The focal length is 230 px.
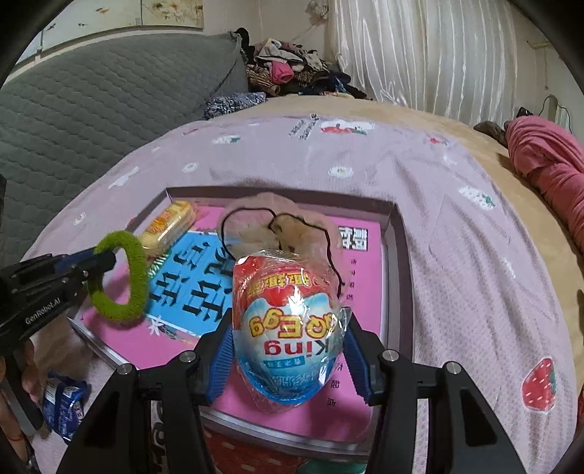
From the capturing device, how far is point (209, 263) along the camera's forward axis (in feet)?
0.696

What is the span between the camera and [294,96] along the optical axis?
1.161 meters

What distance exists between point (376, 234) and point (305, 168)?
0.533ft

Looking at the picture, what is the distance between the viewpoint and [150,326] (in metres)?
0.165

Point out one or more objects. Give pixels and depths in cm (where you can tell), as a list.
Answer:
- tray (395,277): 17.3 cm
- blue packet (64,407)
- beige scrunchie (277,226): 17.6 cm

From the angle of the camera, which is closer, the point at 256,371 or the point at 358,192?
the point at 256,371

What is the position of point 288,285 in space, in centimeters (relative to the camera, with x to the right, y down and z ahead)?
(-0.1, 1.3, 9.2)

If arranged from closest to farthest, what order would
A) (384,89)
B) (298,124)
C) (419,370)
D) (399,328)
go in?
(419,370), (399,328), (298,124), (384,89)

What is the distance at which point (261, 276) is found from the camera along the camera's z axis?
0.323 feet

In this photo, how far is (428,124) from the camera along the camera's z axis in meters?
0.660

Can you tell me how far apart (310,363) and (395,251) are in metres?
0.148

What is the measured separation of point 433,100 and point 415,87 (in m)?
0.243

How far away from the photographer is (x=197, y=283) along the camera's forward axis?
19.6cm

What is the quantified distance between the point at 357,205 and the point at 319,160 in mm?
148

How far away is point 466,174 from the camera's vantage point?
12.39 inches

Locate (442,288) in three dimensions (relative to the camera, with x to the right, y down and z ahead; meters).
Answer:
(0.137, 0.031, 0.167)

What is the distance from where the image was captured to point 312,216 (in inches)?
6.91

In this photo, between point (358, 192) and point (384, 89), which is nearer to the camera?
point (358, 192)
